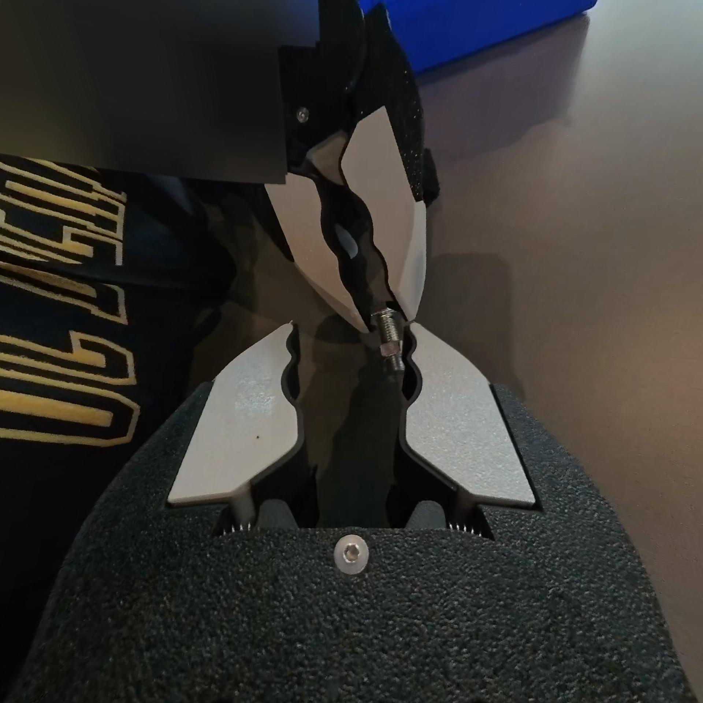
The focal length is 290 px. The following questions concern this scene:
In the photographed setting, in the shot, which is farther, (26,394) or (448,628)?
(26,394)

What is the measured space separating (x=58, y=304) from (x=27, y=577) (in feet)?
0.30

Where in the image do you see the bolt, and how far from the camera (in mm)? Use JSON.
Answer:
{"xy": [387, 327], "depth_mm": 150}

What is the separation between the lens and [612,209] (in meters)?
0.17

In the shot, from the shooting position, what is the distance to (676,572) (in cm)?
10.2

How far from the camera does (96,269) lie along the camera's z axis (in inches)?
4.93

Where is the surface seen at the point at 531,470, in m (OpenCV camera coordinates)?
(0.040, 0.026, 0.065)

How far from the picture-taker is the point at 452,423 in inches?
3.03

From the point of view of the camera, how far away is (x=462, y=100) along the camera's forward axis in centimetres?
23.8

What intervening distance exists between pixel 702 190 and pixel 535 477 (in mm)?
209

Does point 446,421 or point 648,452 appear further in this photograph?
point 648,452

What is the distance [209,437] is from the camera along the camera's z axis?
7.3 cm

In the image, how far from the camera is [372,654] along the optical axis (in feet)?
0.13

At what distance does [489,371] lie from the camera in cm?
14.6

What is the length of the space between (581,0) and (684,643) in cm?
41.1

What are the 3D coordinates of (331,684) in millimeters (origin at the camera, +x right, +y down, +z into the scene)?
(-2, 41, 36)

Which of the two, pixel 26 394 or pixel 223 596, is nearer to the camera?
pixel 223 596

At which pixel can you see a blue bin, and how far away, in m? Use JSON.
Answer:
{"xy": [475, 30], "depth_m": 0.246}

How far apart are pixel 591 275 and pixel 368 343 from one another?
0.12 meters
